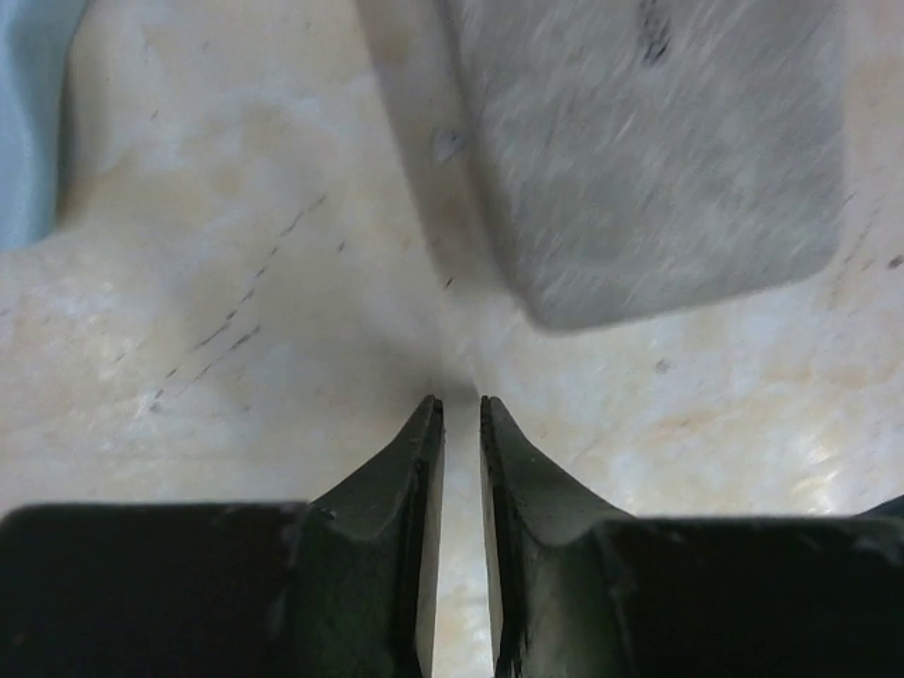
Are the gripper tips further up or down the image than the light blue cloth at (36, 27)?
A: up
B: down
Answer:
B: down
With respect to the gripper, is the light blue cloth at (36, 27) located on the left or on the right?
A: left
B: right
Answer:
A: left
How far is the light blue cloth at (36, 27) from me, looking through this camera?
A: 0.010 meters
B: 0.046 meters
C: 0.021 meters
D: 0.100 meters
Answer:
D: 0.100 meters
